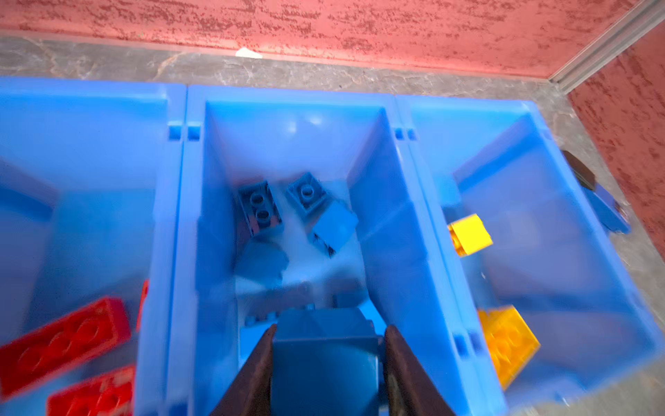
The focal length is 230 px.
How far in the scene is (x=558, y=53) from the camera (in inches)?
17.43

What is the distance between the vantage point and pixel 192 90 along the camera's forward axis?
0.504 ft

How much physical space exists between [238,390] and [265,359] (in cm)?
1.3

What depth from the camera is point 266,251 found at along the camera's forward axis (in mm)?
216

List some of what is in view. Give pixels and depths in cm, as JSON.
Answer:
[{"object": "blue studded plastic brick", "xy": [324, 360], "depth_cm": 7.9}]

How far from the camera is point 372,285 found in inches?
8.81

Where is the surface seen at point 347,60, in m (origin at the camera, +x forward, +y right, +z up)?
(0.372, 0.027, 0.216)

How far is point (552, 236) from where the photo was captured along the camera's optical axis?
204mm

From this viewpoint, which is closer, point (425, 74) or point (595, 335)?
point (595, 335)

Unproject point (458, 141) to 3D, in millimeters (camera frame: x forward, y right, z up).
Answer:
(238, 131, 61)

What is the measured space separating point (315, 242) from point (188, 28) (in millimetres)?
321

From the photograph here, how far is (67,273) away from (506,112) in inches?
15.89

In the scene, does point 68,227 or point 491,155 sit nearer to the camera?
point 68,227

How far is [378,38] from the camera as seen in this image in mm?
362

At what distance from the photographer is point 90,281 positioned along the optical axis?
19.4 cm

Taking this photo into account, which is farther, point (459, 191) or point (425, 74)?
point (425, 74)

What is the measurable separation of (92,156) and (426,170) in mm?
251

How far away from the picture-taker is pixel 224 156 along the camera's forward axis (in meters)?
0.196
